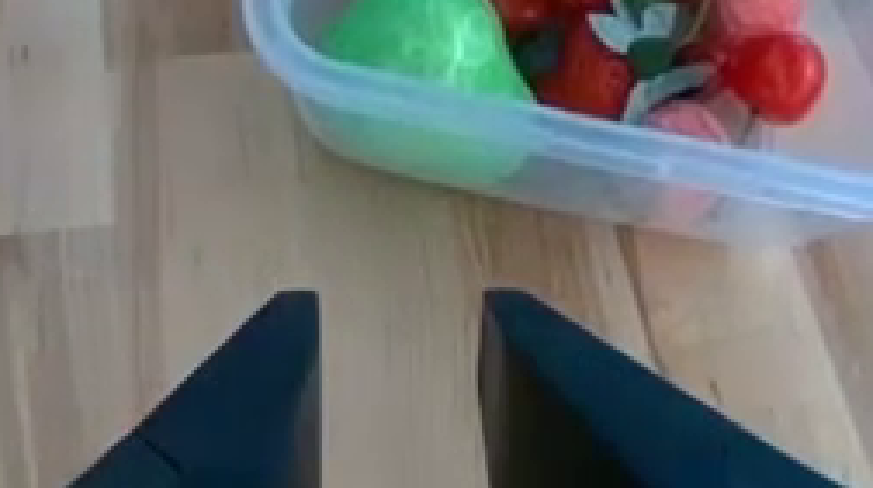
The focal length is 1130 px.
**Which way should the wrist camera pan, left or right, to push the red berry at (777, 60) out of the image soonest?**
left

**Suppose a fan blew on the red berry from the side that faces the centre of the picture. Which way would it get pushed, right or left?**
right

